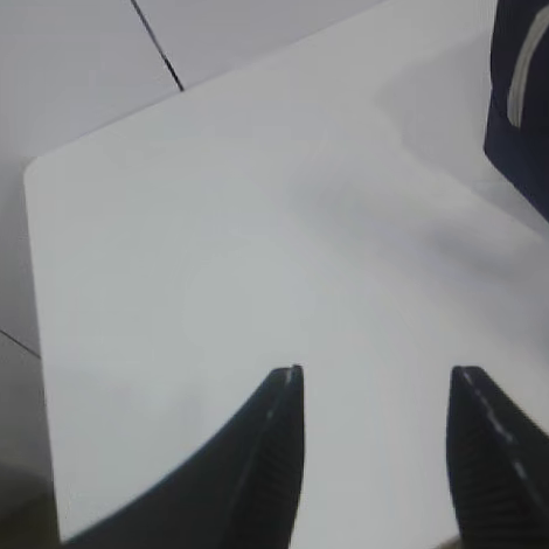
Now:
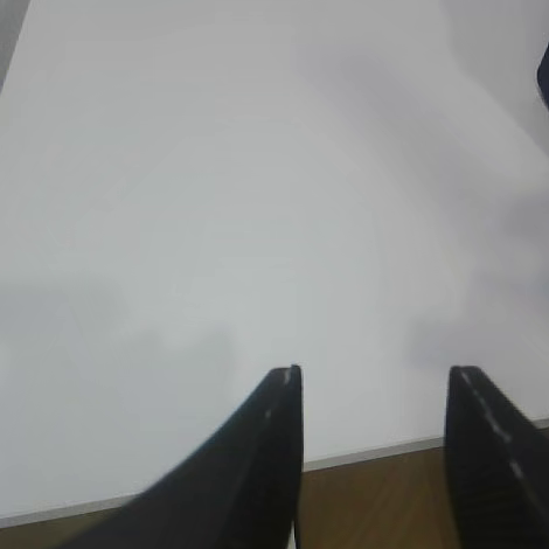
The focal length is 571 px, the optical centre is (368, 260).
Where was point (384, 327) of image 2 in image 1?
[425, 499]
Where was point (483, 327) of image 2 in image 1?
hidden
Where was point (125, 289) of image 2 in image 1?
hidden
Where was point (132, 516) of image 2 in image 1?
on the gripper
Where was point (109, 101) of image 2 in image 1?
[130, 356]
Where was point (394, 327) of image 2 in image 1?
[433, 496]
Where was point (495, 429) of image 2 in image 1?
on the gripper
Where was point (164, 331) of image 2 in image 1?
out of view
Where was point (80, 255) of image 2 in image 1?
hidden
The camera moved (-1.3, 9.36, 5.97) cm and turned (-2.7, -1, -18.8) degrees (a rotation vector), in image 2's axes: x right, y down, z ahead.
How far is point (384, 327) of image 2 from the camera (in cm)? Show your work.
Same point in image 1: (425, 499)
Lens distortion: small
Without the rotation = (425, 499) rotated by (2.7, 1, 18.8) degrees = (359, 476)
Parallax in y = 476 − 327 = 149 px
Pixels from centre = 476 − 260 = 216 px
Depth = (focal length × move down − pixels from centre × move ahead) / parallax = (571 × 9.36 − 216 × 5.97) / 149 = (5344.56 − 1289.52) / 149 = 4055.04 / 149 = 27.2 cm
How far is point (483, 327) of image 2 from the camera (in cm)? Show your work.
Same point in image 1: hidden, so can't triangulate
Estimated depth ≈ 27.9 cm
